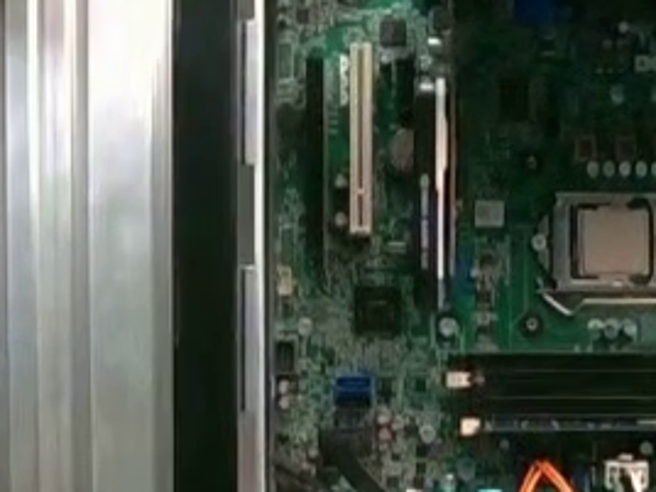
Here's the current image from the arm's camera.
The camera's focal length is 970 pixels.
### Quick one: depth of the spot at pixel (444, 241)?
approx. 0.375 m

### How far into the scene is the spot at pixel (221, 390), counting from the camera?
approx. 0.295 m

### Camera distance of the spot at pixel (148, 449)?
approx. 0.470 m

